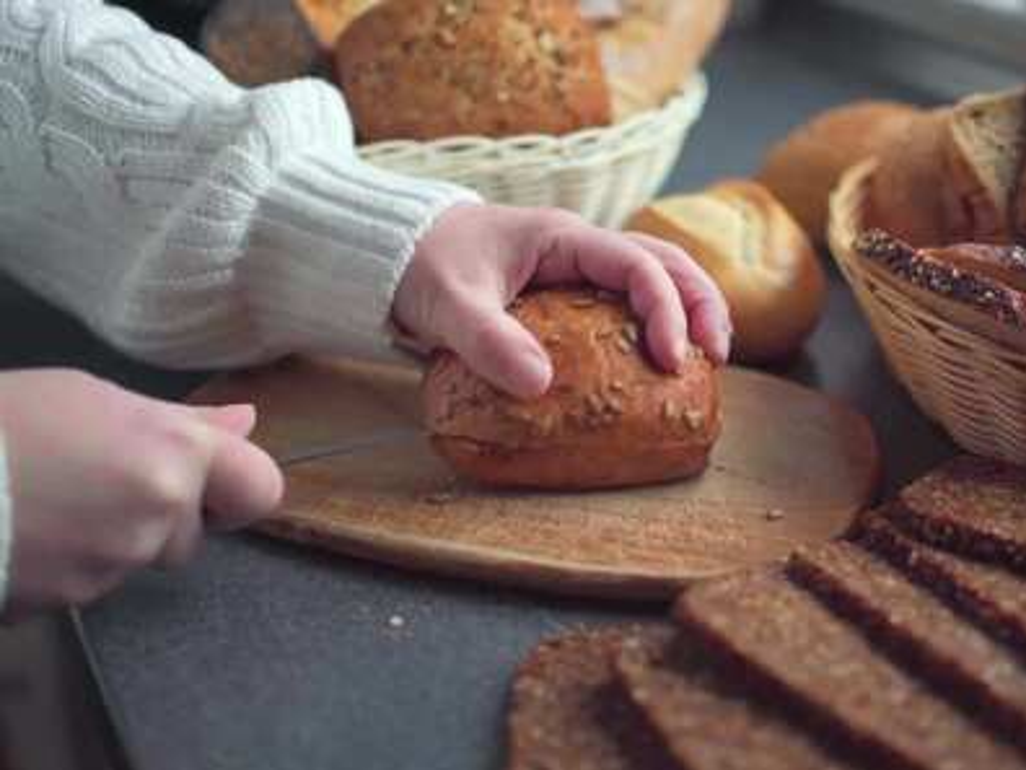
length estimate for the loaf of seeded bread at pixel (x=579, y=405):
10.5 cm
